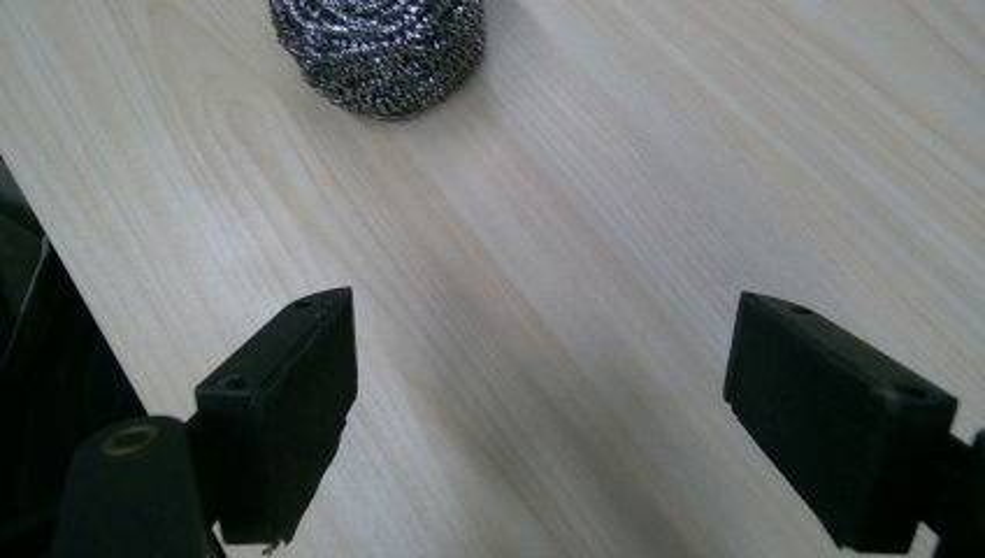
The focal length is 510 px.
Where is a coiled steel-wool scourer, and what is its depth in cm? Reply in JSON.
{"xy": [389, 52], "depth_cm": 12.4}
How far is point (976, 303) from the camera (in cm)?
13.0
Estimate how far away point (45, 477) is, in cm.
24.3
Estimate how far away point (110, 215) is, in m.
0.157
